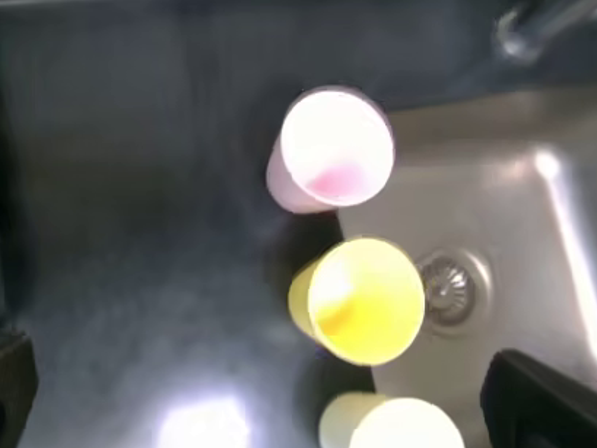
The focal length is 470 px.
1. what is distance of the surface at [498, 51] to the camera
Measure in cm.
48.2 centimeters
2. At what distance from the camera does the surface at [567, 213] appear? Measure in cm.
48.5 centimeters
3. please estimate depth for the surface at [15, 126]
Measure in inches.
12.4 inches
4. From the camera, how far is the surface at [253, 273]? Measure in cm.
36.2 centimeters
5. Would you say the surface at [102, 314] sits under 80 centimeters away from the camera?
yes
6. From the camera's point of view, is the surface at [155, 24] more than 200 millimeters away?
yes
